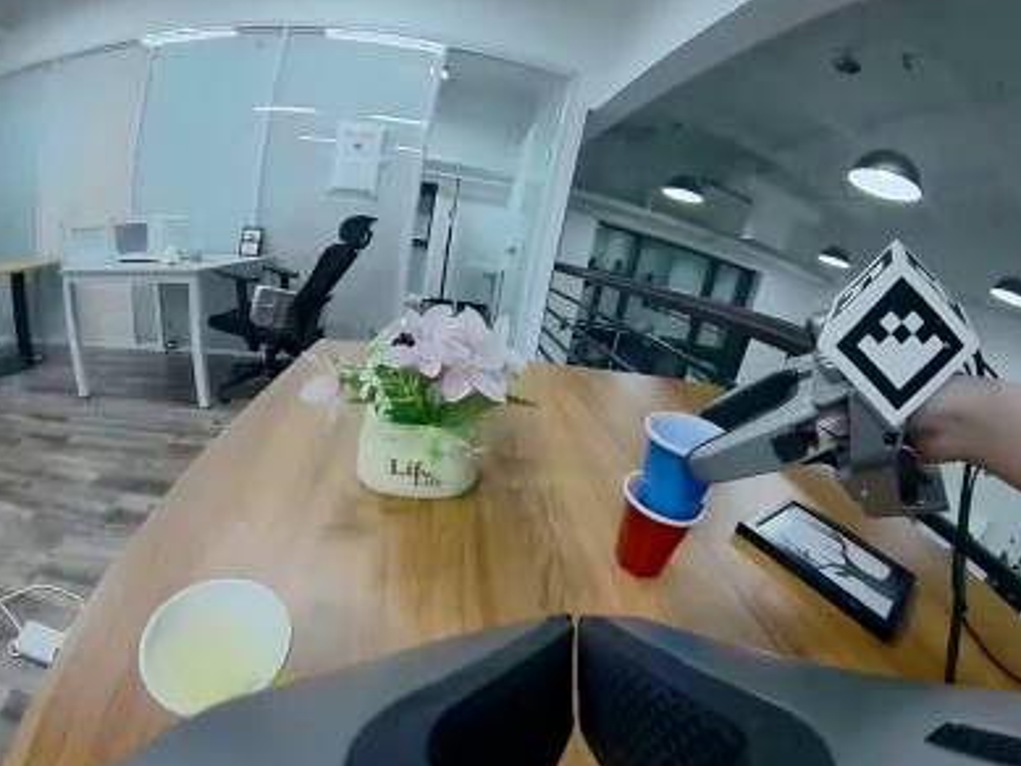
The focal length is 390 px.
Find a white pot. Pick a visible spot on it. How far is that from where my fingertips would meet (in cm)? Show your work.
Where the fingertips would meet: at (594, 612), depth ~ 11.0 cm
White pot: at (400, 460), depth ~ 35.6 cm
Forward = object depth - fingertip depth = 35.6 - 11.0 = 24.6 cm
Right of the fingertips ~ -16.6 cm
Down from the fingertips ~ -2.5 cm
Straight-line distance = sqrt(forward**2 + right**2 + down**2) = sqrt(24.6**2 + (-16.6)**2 + (-2.5)**2) = 29.8 cm
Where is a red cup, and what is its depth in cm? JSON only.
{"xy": [652, 539], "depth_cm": 32.6}
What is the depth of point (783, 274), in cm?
555.0
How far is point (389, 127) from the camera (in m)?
2.217
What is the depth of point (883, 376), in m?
0.180
